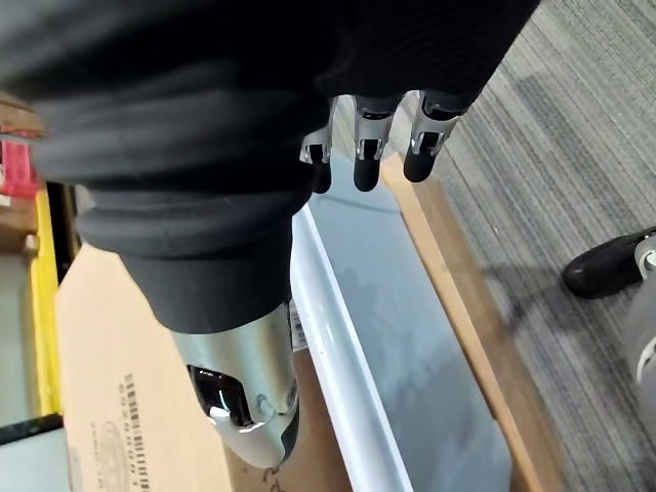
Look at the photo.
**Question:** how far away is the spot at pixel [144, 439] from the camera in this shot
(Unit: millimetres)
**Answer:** That's 198 mm.

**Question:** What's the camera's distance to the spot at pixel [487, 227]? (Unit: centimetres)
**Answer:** Depth: 56.7 cm.

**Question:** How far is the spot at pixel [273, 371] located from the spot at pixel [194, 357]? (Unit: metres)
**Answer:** Best guess: 0.019 m.

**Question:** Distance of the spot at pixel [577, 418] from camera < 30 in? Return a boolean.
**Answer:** true

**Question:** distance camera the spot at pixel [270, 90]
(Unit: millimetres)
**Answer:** Close to 45 mm.

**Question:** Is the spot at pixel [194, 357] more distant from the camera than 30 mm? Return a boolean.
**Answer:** true

